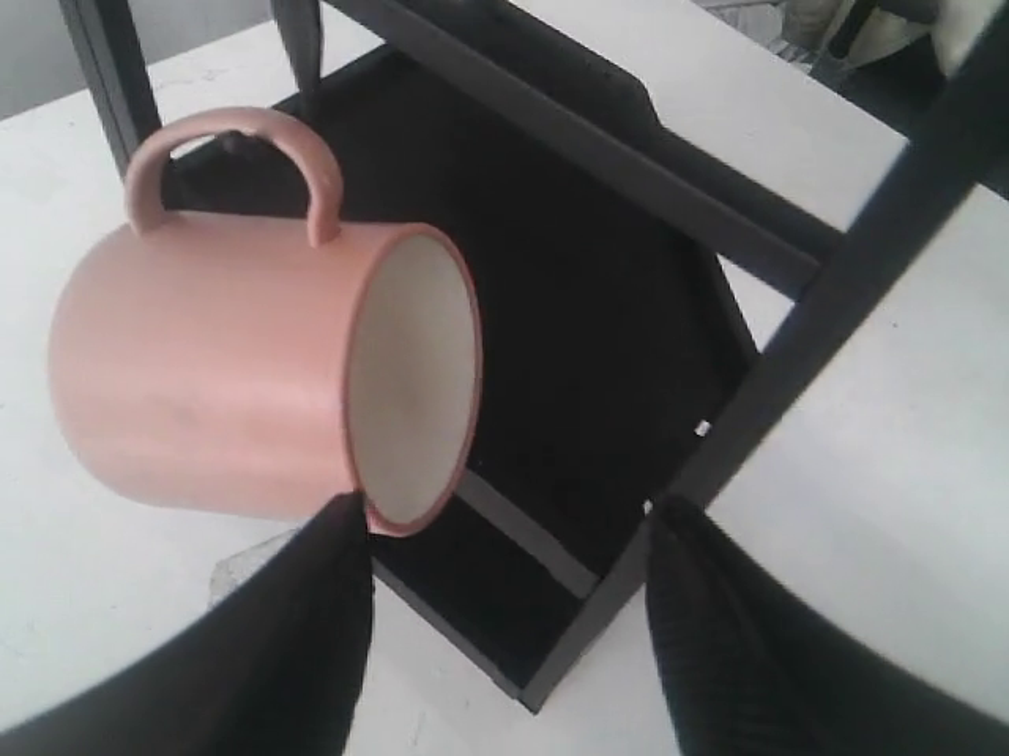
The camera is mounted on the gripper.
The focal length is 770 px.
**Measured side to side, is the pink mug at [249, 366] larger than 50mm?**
yes

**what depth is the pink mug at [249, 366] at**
approximately 7.2in

